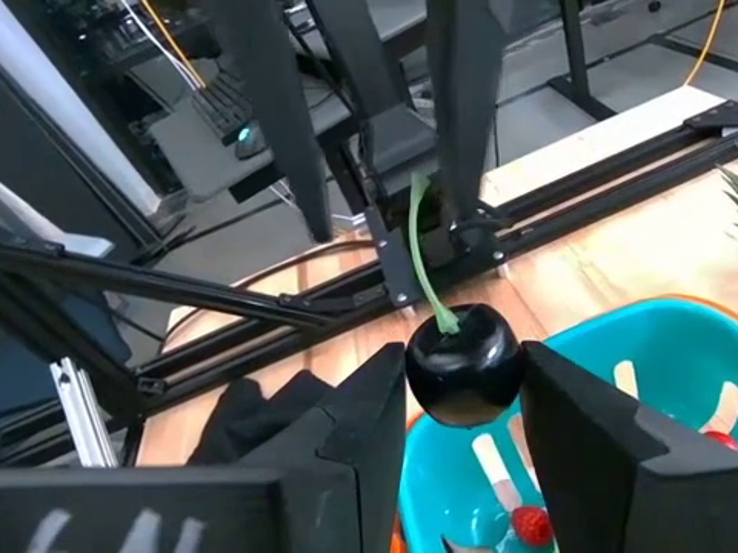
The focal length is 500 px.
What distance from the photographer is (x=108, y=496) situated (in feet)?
0.125

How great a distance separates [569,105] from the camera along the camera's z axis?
2559 mm

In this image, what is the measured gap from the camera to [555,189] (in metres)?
0.552

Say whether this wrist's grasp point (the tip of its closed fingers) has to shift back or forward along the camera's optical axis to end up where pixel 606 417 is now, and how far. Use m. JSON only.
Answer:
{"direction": "back", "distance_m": 0.040}

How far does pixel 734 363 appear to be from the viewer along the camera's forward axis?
0.270 m

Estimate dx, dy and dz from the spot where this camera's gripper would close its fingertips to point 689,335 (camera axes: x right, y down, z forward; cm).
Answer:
(17.4, 1.8, 17.9)

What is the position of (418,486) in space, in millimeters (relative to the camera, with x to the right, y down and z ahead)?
(29, 119, 281)

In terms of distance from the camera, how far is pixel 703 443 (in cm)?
5.9

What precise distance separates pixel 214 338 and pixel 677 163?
0.545m

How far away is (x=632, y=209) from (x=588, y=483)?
0.507 metres

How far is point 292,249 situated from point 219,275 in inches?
16.66

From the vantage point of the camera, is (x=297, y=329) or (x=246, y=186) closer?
(x=297, y=329)

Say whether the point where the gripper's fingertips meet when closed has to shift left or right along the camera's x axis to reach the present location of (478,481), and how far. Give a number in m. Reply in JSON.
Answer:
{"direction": "right", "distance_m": 0.052}

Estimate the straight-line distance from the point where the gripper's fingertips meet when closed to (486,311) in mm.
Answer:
13

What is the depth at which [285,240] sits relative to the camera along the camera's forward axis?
2.661 m

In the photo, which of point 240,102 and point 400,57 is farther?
point 240,102

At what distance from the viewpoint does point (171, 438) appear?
51.7 cm

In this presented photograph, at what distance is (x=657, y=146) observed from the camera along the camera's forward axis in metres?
0.537

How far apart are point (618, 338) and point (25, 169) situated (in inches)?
113.68

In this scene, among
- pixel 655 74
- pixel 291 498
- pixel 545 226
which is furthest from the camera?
pixel 655 74

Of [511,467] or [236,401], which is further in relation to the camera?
[236,401]

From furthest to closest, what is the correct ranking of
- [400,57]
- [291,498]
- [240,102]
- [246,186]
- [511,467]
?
1. [240,102]
2. [246,186]
3. [400,57]
4. [511,467]
5. [291,498]

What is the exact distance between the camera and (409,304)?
0.500 meters

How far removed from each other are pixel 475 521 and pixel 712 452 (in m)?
0.302

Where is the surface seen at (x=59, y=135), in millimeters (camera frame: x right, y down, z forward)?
(-1563, -716, 2704)

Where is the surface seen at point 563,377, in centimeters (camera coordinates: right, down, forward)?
(3.3, 1.7, 8.2)

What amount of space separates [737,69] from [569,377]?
2.886 metres
